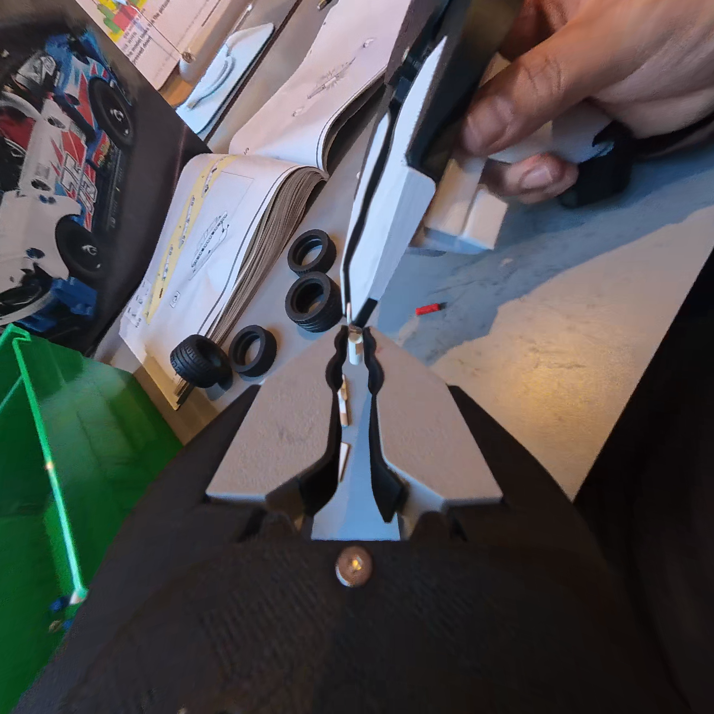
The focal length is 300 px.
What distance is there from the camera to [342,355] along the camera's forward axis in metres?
0.12

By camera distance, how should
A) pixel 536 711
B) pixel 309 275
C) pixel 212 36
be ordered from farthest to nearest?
pixel 212 36 > pixel 309 275 > pixel 536 711

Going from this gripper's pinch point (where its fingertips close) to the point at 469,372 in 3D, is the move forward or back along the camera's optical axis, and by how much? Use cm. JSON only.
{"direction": "forward", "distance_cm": 2.3}

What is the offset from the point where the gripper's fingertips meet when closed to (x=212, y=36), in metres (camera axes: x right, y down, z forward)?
(-0.190, -0.406, 0.241)

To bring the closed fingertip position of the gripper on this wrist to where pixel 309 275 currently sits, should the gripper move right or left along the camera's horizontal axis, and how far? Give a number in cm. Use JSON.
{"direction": "left", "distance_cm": 3.6}

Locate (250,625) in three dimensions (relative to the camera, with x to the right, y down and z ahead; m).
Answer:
(-0.015, 0.039, 0.043)

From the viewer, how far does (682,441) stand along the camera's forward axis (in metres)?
0.16

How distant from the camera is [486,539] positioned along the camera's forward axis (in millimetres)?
57

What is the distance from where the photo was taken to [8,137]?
280 mm

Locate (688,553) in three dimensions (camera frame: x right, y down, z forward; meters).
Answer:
(0.161, 0.095, 0.145)

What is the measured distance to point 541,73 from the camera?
10.3 cm

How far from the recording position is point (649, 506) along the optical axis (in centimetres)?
16.5

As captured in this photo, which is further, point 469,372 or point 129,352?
point 129,352

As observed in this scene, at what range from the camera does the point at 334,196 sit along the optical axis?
28.2cm

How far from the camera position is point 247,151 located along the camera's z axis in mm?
359

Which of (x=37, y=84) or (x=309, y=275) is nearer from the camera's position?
(x=309, y=275)

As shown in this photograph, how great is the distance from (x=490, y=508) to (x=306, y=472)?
0.132ft

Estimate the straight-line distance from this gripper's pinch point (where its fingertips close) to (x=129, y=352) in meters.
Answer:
0.34

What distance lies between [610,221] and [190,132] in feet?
1.49

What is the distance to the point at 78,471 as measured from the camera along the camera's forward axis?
16.1 cm

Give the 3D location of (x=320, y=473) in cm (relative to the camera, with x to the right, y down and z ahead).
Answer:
(-0.8, 2.7, 7.0)

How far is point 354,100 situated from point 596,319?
285 millimetres

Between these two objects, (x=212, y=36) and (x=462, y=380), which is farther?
(x=212, y=36)

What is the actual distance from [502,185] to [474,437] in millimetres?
138

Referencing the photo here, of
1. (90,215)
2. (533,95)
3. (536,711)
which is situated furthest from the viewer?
(90,215)

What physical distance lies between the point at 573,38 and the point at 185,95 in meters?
0.50

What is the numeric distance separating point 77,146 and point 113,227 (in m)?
0.08
